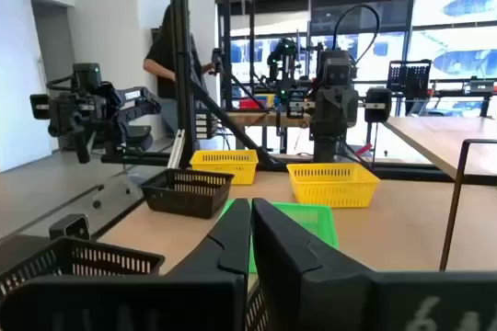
Imagine someone sliding the green basket at (312, 215) over to the black basket at (73, 256). Right or left, in the image?
left

To avoid the black basket at (73, 256), does the gripper need to move down or up in the image?
up

